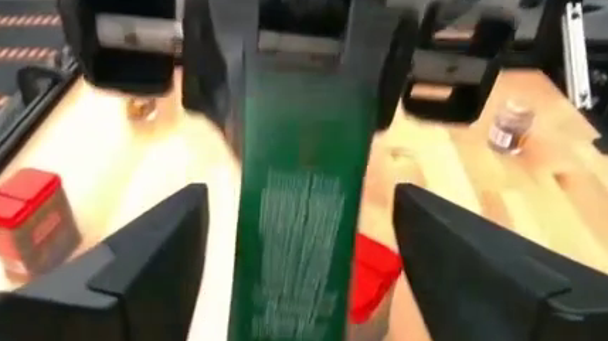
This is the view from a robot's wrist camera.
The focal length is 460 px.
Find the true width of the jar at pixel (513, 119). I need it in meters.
0.039
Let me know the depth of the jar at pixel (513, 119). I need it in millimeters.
516
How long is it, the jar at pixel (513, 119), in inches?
2.4
